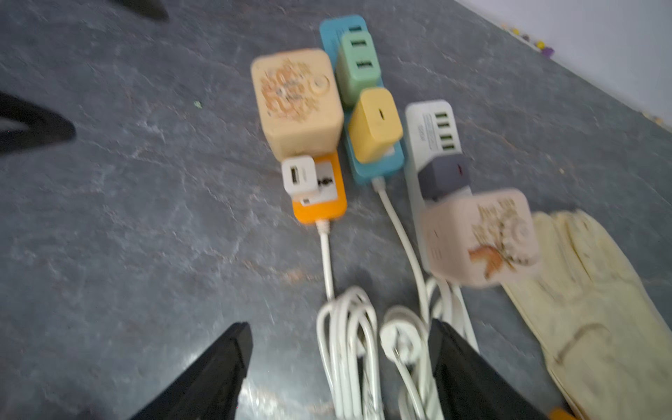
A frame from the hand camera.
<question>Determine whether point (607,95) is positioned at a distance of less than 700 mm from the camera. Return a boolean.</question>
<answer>True</answer>
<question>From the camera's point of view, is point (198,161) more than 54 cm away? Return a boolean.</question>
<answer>False</answer>
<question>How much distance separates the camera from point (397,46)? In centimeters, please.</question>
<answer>Point (397,46) sits about 27.4 cm away.</answer>
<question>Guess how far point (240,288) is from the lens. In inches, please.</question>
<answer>The depth is 8.7 in.</answer>
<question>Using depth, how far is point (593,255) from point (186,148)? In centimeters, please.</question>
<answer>About 42.7 cm apart.</answer>
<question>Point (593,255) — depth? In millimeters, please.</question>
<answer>Maybe 240 mm.</answer>
